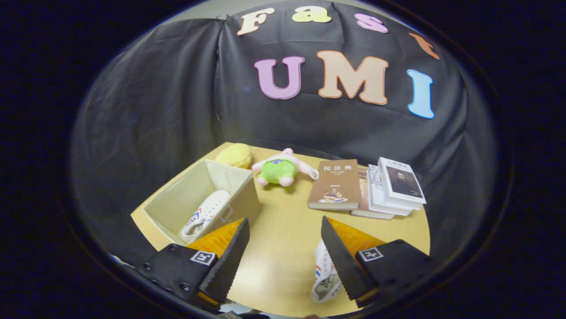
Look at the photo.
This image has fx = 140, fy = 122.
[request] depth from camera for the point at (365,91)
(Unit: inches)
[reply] 21.7
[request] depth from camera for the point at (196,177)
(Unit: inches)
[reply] 14.8
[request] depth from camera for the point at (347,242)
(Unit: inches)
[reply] 3.5
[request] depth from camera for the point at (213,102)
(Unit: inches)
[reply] 33.3
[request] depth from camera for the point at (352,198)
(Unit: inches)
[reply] 15.0
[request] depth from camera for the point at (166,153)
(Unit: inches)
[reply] 25.3
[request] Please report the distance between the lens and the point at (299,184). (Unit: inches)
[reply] 21.1
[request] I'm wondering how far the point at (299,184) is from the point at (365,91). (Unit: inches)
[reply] 24.0
